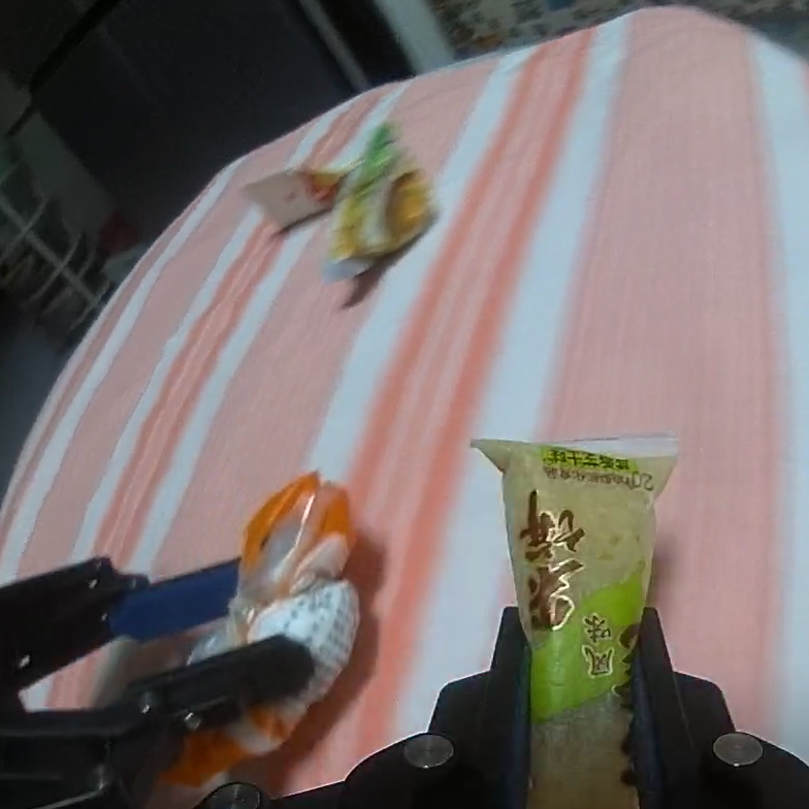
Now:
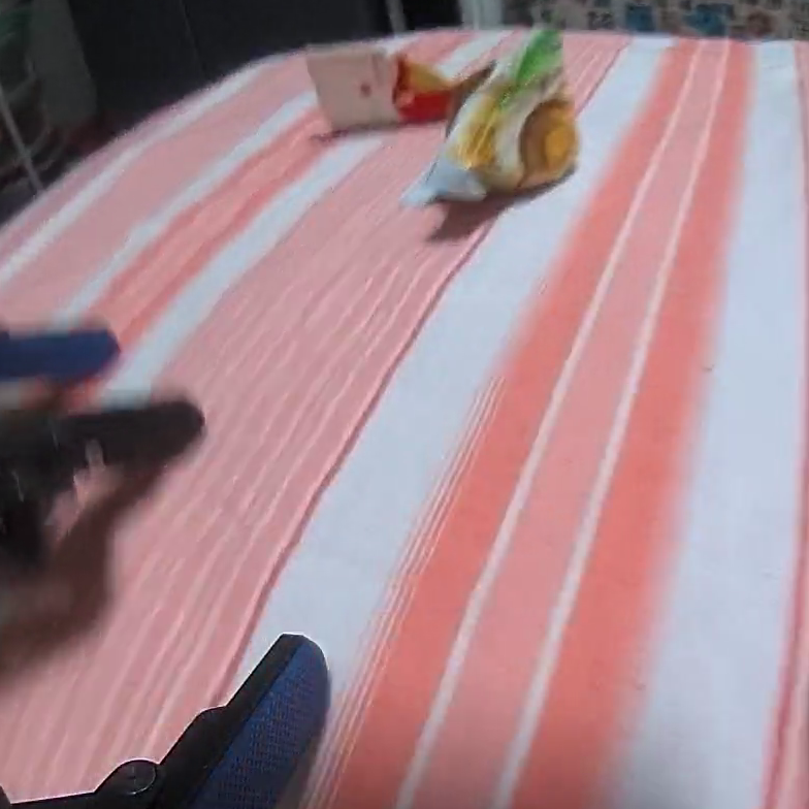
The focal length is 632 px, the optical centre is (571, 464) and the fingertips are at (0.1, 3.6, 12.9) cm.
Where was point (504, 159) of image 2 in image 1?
[369, 241]
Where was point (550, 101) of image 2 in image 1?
[401, 178]
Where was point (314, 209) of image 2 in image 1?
[278, 299]
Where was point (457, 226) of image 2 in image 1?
[362, 289]
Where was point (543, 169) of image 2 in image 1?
[407, 231]
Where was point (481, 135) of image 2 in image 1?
[346, 233]
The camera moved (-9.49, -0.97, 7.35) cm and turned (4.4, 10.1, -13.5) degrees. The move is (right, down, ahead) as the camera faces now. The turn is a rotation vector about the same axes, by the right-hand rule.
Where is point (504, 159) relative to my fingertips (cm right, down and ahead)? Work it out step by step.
In image 1: (369, 241)
Lens distortion: noticeable, but triangulation still works here
Corrected for the turn = (369, 241) rotated by (-4.4, -10.1, 13.5) degrees = (303, 226)
Shift in x = 303 − 504 = -201 px
Pixels from centre = 303 − 571 = -268 px
Depth = (focal length × move right − pixels from centre × move ahead) / shift = (632 × (-9.49) − (-268) × 7.35) / (-201) = (-5997.68 − (-1969.8)) / (-201) = -4027.88 / (-201) = 20.0 cm
Right of the camera ≈ -2.4 cm
Down from the camera ≈ -10.6 cm
From the fingertips = (right, down, depth) − fingertips = (-2.4, -10.6, 20.0) − (0.1, 3.6, 12.9) = (-2.5, -14.2, 7.1) cm
Would closing now pinch that exact spot? no
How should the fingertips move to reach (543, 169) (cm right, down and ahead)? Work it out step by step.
In image 1: (407, 231)
Lens distortion: noticeable, but triangulation still works here
Corrected for the turn = (407, 231) rotated by (-4.4, -10.1, 13.5) degrees = (345, 228)
Shift in x = 345 − 543 = -198 px
Pixels from centre = 345 − 571 = -226 px
Depth = (focal length × move right − pixels from centre × move ahead) / shift = (632 × (-9.49) − (-226) × 7.35) / (-198) = (-5997.68 − (-1661.1)) / (-198) = -4336.58 / (-198) = 21.9 cm
Right of the camera ≈ -1.1 cm
Down from the camera ≈ -11.1 cm
From the fingertips = (right, down, depth) − fingertips = (-1.1, -11.1, 21.9) − (0.1, 3.6, 12.9) = (-1.2, -14.7, 9.0) cm
Would closing now pinch that exact spot? no
